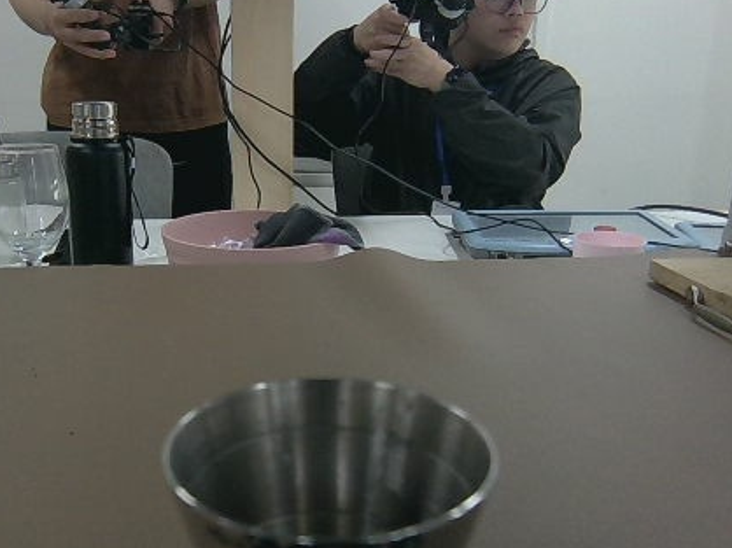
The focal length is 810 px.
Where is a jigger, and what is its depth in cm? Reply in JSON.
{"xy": [328, 512], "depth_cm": 18.1}
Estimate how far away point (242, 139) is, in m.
1.27
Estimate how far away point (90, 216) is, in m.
0.90
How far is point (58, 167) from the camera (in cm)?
76.3
